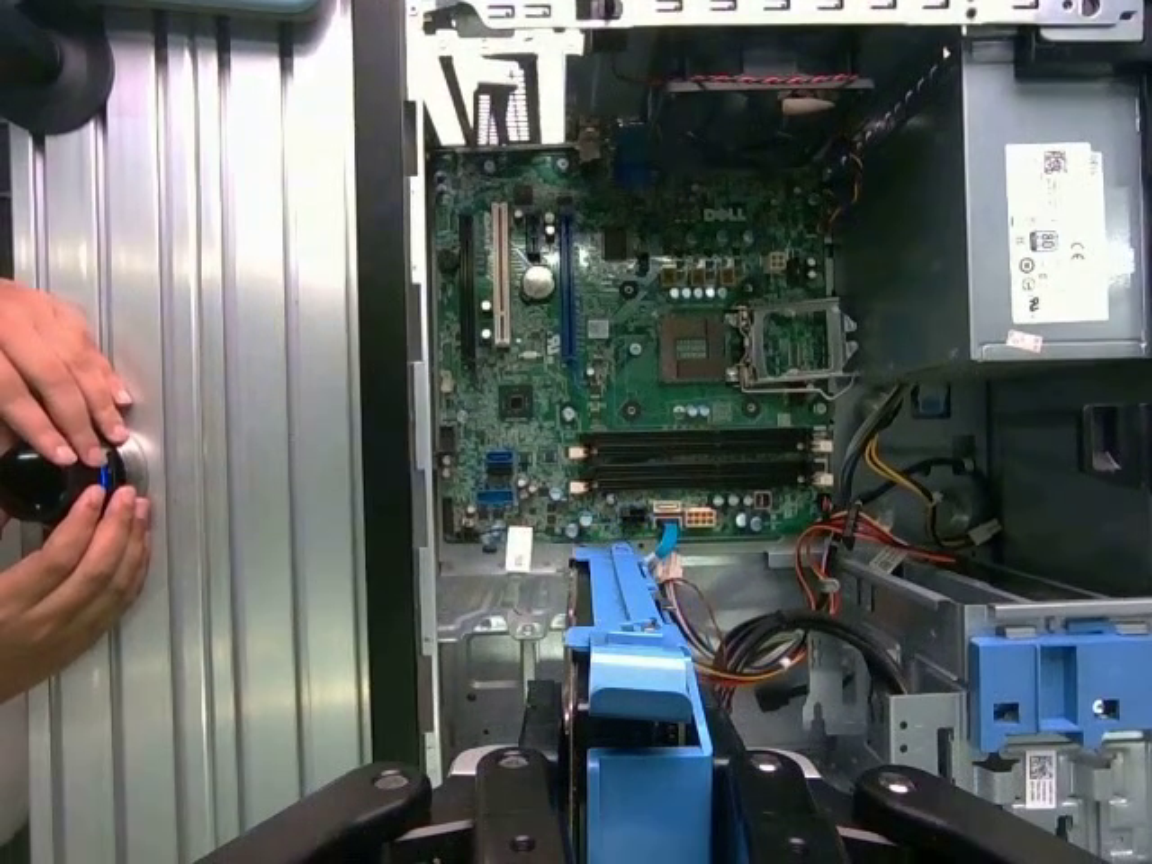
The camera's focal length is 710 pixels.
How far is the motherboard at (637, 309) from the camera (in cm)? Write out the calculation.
Real span ≈ 22.3 cm
Edge pixels: (637, 177), (637, 537)
Apparent span = 537 - 177 = 360 px
Distance = focal length * real span / apparent span = 710 * 22.3 / 360 = 44.0 cm
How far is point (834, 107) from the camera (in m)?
0.326
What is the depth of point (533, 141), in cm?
42.9
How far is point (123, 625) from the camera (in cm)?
45.5
